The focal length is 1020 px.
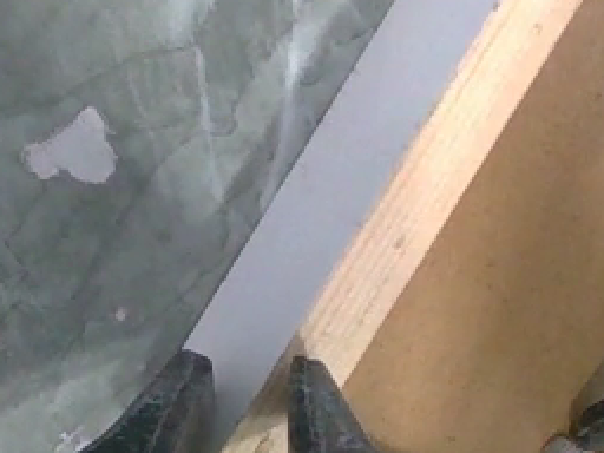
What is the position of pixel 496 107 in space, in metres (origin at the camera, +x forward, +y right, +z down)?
(0.152, 0.029, -0.018)

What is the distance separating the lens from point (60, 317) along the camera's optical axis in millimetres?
147

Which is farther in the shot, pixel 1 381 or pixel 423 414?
pixel 423 414

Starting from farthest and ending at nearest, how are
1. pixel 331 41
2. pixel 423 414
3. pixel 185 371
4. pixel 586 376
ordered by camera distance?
pixel 586 376
pixel 423 414
pixel 331 41
pixel 185 371

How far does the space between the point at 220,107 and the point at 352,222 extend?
26 millimetres

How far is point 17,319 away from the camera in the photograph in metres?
0.14

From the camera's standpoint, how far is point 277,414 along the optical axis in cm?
15.0

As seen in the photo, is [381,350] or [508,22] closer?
[508,22]

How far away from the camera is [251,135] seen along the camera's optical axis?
6.09 inches

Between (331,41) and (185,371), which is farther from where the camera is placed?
(331,41)

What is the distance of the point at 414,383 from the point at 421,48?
59 mm

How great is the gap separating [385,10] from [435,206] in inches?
1.28

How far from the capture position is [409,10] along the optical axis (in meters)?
0.16

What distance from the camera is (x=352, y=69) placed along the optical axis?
0.16 m

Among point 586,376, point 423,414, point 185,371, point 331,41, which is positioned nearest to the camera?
point 185,371

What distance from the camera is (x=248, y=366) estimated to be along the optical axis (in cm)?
15.0

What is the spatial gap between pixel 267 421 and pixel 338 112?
49mm

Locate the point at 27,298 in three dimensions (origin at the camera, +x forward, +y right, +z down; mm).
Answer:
(143, -39, 10)

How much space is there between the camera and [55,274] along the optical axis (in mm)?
144

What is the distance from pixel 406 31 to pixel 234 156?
3.2 centimetres

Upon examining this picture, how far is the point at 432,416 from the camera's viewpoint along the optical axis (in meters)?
0.18

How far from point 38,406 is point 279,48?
6.4 centimetres

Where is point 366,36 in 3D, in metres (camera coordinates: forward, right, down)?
(0.160, 0.010, -0.030)
